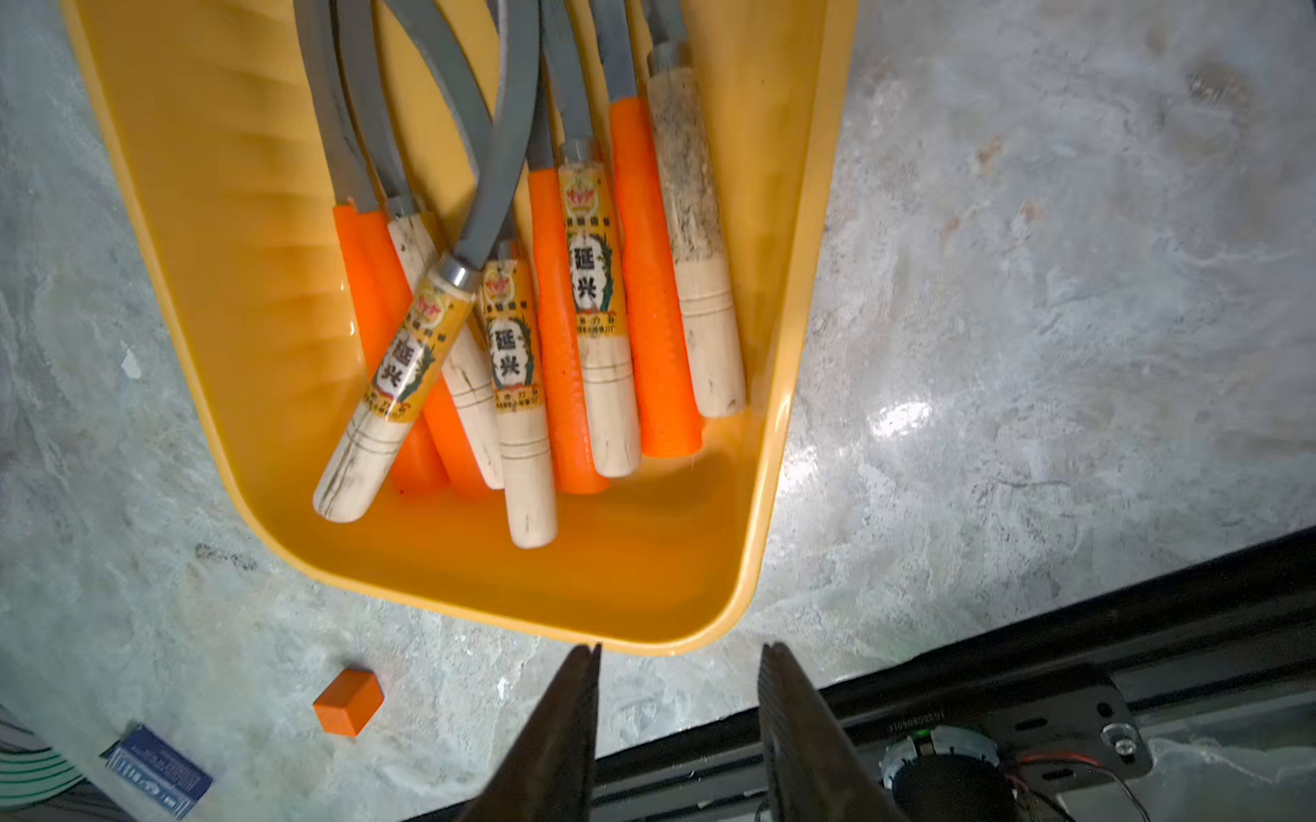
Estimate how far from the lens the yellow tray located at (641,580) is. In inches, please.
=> I'd estimate 8.7 in.
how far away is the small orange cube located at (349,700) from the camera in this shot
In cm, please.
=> Estimated at 34.4 cm.
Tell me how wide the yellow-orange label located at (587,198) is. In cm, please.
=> About 2.1 cm across.
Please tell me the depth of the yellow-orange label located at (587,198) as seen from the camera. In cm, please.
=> Somewhere near 18.6 cm.
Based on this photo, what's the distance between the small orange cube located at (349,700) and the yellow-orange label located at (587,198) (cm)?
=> Close to 38.4 cm.
